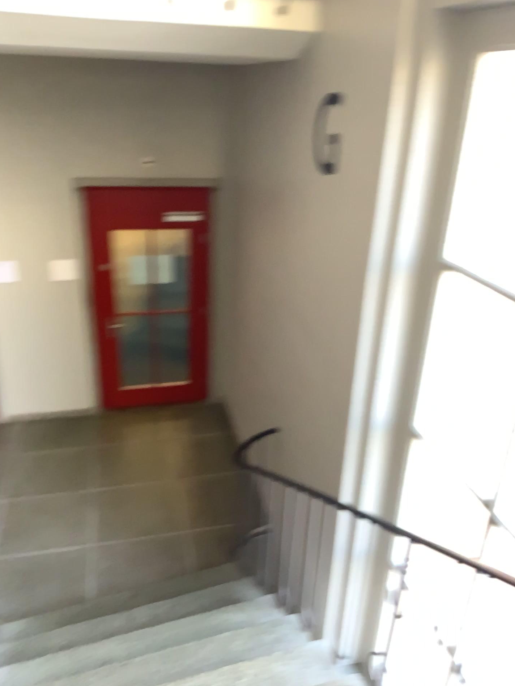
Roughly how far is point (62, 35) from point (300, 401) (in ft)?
8.01

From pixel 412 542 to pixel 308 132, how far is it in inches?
89.4

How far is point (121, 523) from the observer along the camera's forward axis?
4822mm

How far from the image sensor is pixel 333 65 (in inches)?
114

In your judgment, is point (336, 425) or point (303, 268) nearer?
point (336, 425)

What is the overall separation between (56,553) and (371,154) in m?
3.71

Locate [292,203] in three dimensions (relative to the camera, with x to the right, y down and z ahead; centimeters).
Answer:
(22, -89, 372)

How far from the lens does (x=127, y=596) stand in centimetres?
398

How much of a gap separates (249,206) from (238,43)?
170 centimetres

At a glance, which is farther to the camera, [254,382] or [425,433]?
[254,382]

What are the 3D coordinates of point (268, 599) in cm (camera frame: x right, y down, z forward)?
(7, 160, 366)

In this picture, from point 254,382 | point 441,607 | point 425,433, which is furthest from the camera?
point 254,382

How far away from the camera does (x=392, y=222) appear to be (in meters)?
2.59

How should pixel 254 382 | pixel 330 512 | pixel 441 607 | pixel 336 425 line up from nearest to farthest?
1. pixel 441 607
2. pixel 336 425
3. pixel 330 512
4. pixel 254 382

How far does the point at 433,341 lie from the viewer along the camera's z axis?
8.93ft

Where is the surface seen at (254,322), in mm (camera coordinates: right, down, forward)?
(-24, -167, 4792)

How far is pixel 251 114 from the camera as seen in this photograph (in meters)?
4.57

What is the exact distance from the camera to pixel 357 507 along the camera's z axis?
127 inches

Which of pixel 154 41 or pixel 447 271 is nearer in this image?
pixel 447 271

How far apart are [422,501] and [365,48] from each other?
6.72 feet

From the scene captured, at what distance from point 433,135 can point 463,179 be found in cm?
22

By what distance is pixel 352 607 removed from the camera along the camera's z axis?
3.49 metres

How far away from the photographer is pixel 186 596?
382 centimetres
